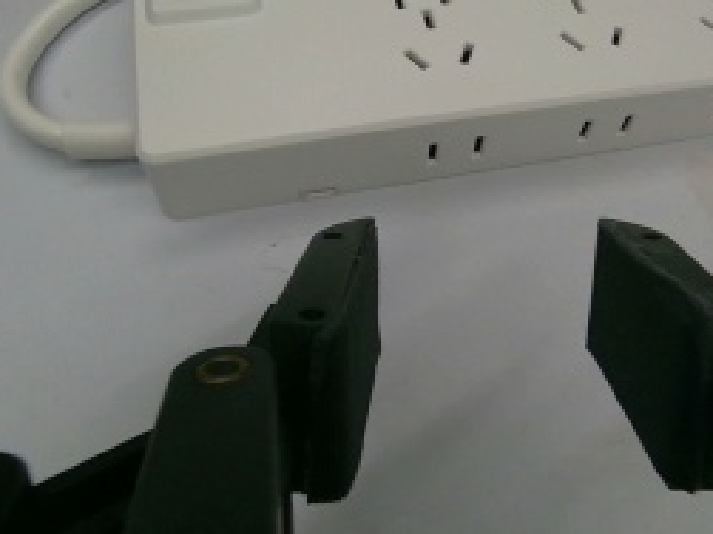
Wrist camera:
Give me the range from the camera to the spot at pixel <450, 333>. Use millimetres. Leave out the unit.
151

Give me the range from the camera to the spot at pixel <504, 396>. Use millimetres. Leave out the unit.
143

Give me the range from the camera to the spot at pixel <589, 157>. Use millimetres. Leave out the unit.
174

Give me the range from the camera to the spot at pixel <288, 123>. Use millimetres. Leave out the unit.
152

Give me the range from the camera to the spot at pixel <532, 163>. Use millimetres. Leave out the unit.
173

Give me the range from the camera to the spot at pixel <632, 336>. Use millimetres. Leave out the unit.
89

